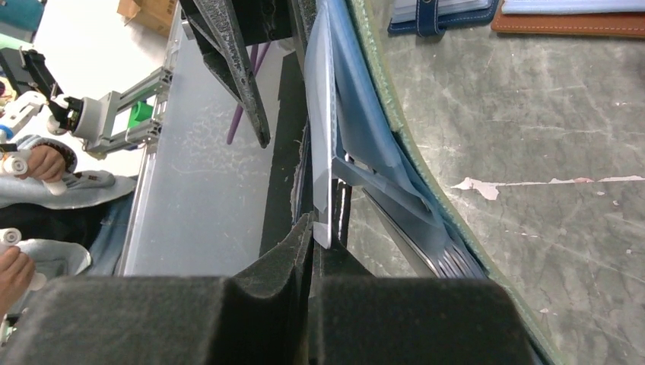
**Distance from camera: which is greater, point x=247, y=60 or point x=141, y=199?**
point x=141, y=199

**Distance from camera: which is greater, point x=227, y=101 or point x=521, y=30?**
point x=227, y=101

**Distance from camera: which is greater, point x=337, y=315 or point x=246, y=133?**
point x=246, y=133

